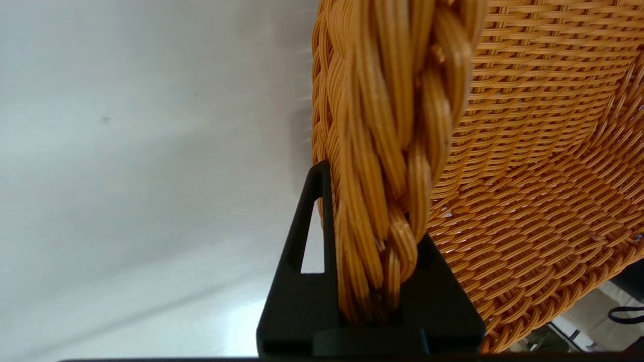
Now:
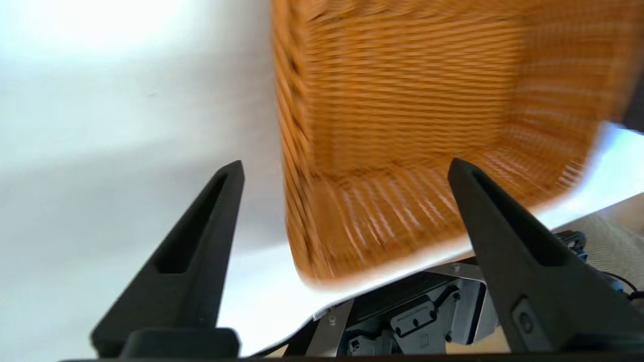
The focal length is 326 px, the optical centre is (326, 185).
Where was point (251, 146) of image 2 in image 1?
[268, 171]
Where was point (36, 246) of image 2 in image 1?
out of view
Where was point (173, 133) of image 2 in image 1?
[150, 168]
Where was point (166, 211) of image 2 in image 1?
[153, 264]
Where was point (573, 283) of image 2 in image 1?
on the gripper
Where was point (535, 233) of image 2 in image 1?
on the gripper
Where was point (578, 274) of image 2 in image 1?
on the gripper
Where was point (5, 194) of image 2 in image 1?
out of view
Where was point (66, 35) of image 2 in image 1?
out of view
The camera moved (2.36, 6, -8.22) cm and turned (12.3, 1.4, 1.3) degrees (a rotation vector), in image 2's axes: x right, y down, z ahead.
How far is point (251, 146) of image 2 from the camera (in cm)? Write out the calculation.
Match in image 1: (268, 171)
Lens distortion: small
Without the rotation = (268, 171) rotated by (-12.3, -1.4, -1.3) degrees = (259, 243)
Shift in y = 243 − 146 = 97 px
Pixels from centre = 243 − 185 = 58 px
Depth = (focal length × move down − pixels from centre × move ahead) / shift = (326 × 6 − 58 × (-8.22)) / 97 = (1956 − (-476.76)) / 97 = 2432.76 / 97 = 25.1 cm
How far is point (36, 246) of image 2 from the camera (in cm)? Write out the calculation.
Match in image 1: out of view, so can't triangulate
Depth by eye ≈ 20.9 cm
